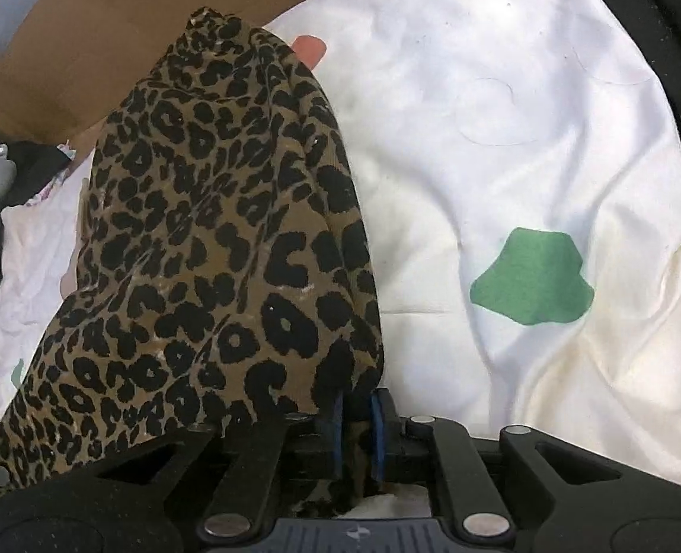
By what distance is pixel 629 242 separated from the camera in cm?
11.8

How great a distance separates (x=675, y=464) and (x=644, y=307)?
0.050 metres

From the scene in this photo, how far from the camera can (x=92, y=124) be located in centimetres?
60.5

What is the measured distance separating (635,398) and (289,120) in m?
0.160

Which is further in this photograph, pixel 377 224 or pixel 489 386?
pixel 377 224

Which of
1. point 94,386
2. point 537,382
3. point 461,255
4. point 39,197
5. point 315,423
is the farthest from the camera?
point 39,197

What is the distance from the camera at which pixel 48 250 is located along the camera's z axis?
1.431 ft

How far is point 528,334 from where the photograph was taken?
124 millimetres

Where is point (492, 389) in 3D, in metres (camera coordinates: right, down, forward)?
(0.045, 0.034, 0.124)

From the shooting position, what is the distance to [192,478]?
6.5 cm

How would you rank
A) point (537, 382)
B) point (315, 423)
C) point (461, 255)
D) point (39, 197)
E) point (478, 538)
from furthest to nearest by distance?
point (39, 197)
point (461, 255)
point (537, 382)
point (315, 423)
point (478, 538)

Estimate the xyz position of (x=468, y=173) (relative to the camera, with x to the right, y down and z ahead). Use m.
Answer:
(0.049, -0.039, 0.162)

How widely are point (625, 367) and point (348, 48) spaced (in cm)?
20.9

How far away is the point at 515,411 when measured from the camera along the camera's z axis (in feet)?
0.372

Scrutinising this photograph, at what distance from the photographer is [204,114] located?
0.709 feet

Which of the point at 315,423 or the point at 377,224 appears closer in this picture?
the point at 315,423

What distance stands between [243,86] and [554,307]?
0.179 meters

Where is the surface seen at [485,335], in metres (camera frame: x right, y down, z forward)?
(0.046, 0.019, 0.134)

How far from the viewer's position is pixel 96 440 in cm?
18.1

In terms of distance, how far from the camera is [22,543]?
3.9 centimetres

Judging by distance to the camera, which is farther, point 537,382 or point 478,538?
point 537,382

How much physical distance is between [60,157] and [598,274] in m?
0.723

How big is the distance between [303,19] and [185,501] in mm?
288
